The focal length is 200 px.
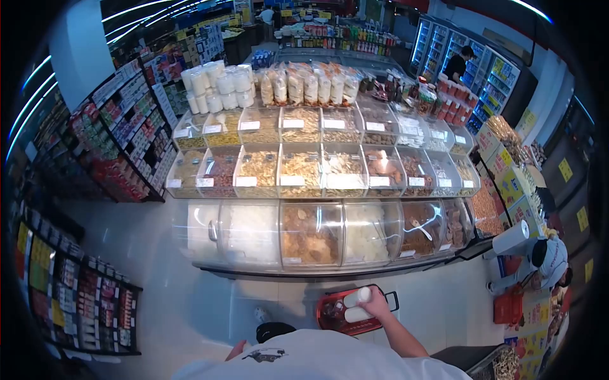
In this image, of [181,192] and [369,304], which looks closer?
[369,304]

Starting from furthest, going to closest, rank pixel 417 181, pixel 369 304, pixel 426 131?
pixel 426 131
pixel 417 181
pixel 369 304

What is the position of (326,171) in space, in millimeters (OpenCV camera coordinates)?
(100, -99, 868)

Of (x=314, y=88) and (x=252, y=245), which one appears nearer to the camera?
(x=314, y=88)

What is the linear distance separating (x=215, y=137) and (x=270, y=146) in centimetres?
28.5

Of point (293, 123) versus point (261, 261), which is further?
point (261, 261)

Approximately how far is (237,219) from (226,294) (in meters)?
1.975

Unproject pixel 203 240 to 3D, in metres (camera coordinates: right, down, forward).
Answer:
(-0.572, 0.269, 0.986)

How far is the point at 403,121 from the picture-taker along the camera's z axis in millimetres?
914

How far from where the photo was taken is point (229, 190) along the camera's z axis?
0.866 m

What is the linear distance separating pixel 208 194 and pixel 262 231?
0.341m

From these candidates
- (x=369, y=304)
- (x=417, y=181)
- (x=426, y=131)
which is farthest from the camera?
(x=426, y=131)

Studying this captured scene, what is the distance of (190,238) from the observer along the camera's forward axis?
3.252ft

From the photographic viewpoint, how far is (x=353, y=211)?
1066 mm

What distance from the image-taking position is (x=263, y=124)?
0.968 metres

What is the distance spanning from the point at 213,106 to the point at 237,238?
27.98 inches

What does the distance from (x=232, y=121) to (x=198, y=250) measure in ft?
2.378

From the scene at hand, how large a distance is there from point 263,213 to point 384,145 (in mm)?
740

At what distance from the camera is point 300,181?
2.698 feet

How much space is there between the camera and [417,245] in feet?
3.265

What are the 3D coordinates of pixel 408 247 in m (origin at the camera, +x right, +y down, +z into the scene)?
(0.603, 0.309, 0.974)

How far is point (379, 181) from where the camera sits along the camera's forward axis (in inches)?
31.69

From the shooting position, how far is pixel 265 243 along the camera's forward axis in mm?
998
